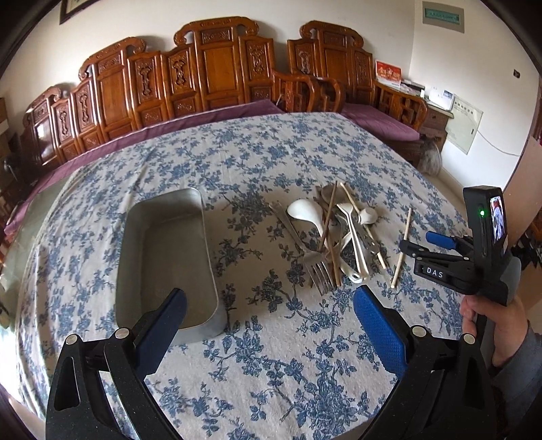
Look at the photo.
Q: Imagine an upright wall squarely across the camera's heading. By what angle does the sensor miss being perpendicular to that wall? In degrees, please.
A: 43
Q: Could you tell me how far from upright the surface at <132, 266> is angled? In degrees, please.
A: 3
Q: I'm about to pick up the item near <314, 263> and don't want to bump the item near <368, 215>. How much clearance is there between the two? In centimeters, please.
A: 8.8
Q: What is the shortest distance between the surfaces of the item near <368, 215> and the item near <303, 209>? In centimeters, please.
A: 5.8
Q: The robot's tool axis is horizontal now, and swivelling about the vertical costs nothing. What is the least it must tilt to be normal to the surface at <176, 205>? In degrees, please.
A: 5
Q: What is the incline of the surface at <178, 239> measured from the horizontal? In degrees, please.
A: 2
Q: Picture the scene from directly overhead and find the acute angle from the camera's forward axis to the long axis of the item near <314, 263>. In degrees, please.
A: 23
